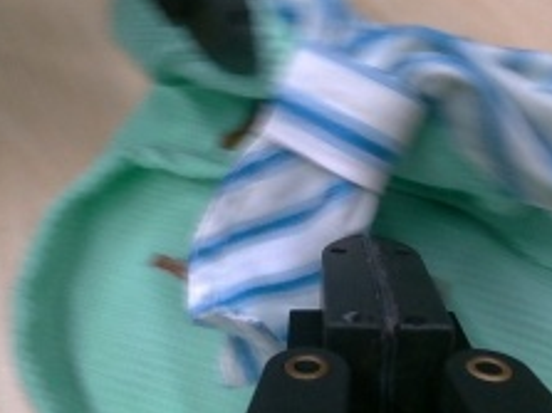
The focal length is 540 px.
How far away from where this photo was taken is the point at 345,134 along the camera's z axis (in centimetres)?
9.6

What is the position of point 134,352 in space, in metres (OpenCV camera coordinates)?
(-0.041, 0.042, 0.156)

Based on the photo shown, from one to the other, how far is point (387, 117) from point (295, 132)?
0.017 meters

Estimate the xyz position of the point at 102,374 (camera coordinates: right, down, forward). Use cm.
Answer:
(-4.9, 4.8, 15.4)

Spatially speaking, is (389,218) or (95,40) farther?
(95,40)

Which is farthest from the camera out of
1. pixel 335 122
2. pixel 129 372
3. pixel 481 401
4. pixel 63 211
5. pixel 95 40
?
pixel 95 40

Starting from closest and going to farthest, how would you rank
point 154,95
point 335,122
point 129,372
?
point 335,122 → point 129,372 → point 154,95

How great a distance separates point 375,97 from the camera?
0.095m

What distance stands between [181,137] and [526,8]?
14.5 centimetres

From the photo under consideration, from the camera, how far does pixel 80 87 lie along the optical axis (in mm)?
220

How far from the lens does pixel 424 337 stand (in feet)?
0.224

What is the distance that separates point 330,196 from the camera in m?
0.098

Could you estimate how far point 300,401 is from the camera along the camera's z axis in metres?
0.060

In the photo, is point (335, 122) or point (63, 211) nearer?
point (335, 122)

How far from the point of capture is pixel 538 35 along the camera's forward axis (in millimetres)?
204

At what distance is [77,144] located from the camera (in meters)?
0.204

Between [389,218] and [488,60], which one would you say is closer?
[488,60]

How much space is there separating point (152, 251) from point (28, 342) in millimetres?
44

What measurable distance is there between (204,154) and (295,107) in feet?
0.289

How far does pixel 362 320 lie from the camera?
2.82 inches

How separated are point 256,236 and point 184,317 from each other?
0.070 m

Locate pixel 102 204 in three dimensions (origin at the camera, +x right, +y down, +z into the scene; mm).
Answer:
(-58, -1, 186)

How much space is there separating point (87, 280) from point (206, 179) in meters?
0.050
